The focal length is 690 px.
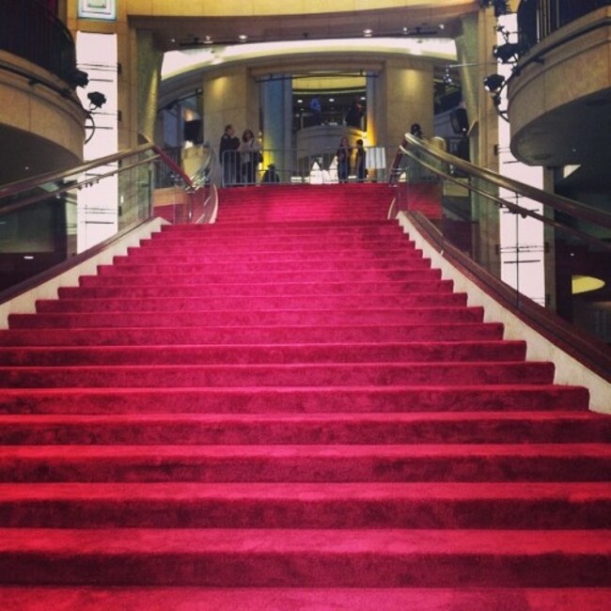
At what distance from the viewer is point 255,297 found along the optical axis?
530 cm

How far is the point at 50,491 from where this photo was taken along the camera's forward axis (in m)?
2.94

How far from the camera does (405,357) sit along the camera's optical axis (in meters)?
4.18

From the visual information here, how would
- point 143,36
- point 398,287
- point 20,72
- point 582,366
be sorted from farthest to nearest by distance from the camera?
point 143,36 > point 20,72 > point 398,287 > point 582,366

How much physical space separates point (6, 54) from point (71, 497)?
5110 millimetres

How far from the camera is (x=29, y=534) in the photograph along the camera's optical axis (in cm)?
273

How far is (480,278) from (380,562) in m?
3.03

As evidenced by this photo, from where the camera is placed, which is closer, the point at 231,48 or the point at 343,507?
the point at 343,507

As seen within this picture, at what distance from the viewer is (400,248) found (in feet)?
21.7

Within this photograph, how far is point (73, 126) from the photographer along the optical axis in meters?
7.95

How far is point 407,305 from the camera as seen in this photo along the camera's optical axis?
5172 millimetres

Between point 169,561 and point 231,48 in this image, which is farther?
point 231,48

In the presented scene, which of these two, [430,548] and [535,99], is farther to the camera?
[535,99]

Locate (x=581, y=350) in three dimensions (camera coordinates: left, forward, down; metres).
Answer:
(-1.52, 3.79, 0.25)

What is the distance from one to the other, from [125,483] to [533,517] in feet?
5.67

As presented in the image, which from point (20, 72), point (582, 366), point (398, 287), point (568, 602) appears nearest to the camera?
point (568, 602)

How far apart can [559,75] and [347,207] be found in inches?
198

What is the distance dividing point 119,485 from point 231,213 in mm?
8798

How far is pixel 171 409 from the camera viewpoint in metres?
3.65

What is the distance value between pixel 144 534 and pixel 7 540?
0.52 meters

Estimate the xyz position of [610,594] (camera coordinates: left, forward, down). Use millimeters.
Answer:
(-1043, 2357, 988)

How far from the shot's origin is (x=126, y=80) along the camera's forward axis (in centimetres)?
1197

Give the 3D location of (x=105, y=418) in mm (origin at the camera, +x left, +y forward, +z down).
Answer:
(1006, 3473, 570)
